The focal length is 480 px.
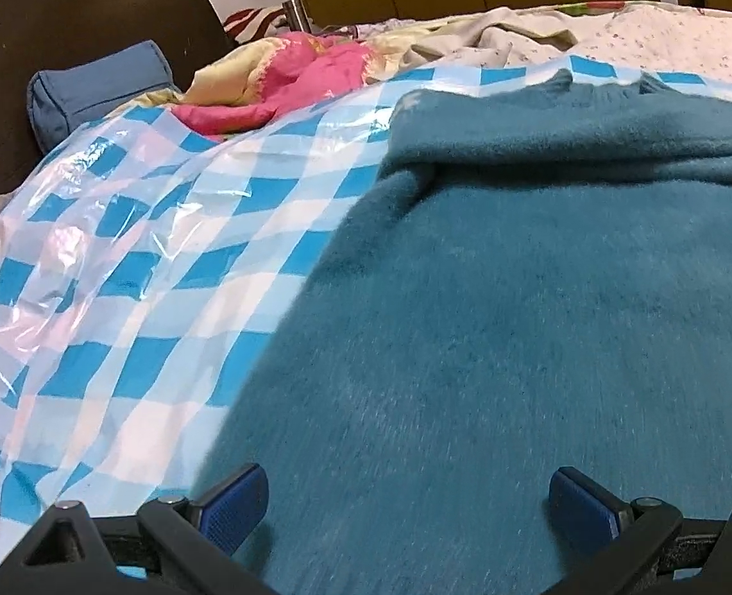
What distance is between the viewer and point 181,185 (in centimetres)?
50.2

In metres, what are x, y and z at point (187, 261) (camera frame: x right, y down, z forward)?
(-0.160, -0.035, 0.409)

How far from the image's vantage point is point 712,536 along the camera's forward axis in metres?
0.071

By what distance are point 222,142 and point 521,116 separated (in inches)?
19.96

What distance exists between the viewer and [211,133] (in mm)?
715

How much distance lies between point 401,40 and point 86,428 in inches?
39.15

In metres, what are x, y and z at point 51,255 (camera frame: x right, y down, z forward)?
(-0.361, -0.059, 0.462)

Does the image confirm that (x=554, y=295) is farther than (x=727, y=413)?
Yes

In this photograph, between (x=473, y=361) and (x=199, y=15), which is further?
(x=199, y=15)

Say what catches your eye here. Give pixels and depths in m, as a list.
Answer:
- blue-checked plastic sheet [103, 273]: 0.429 m

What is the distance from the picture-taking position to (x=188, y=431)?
24.2 cm

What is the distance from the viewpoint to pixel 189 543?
75mm

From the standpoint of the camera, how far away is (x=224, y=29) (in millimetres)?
1309

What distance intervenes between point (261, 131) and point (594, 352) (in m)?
0.475

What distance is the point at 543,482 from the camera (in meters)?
0.155

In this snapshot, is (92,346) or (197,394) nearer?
(197,394)

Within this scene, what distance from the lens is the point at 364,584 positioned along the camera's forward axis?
0.141m

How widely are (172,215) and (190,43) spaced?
1000 millimetres
